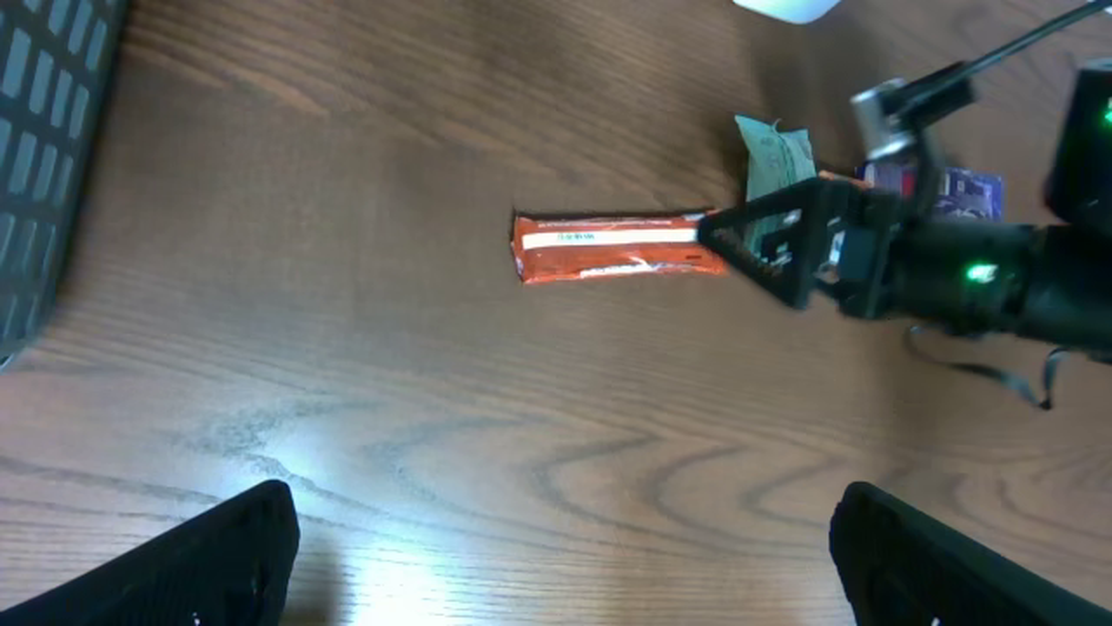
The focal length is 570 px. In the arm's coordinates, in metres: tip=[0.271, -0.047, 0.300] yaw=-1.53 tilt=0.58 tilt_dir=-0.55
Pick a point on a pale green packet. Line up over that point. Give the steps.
Pale green packet: pixel (774, 155)
Spot straight below the gripper: (403, 368)
Error right in the picture ≈ 0.278 m
Error up in the picture ≈ 0.169 m
Picture right, in the arm's axes = (cos(yaw), sin(yaw)) = (cos(-1.53), sin(-1.53)) = (0.041, -0.999)
Picture up, in the arm's axes = (-sin(yaw), cos(yaw)) = (0.999, 0.041)
Move = error right × picture right + error up × picture up = 0.278 × (0.041, -0.999) + 0.169 × (0.999, 0.041) = (0.180, -0.271) m
Target = tip + move = (0.271, -0.047) + (0.180, -0.271) = (0.451, -0.318) m
Distance to move = √(0.180² + (-0.271)²) = 0.325 m
Lined up before moving (within 0.02 m)? 0.325 ≥ 0.02, so no
